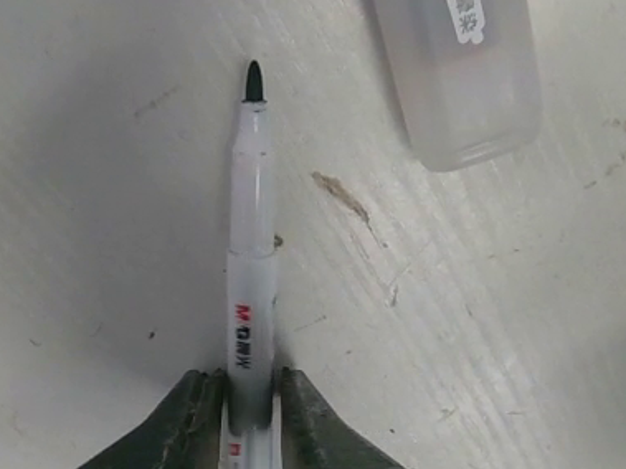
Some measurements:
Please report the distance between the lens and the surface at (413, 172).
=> 13.3 cm
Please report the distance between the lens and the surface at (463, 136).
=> 12.1 cm
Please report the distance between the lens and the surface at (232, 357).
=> 13.8 cm
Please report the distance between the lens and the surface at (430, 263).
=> 14.0 cm
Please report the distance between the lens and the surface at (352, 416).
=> 15.4 cm
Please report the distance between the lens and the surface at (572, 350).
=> 15.2 cm
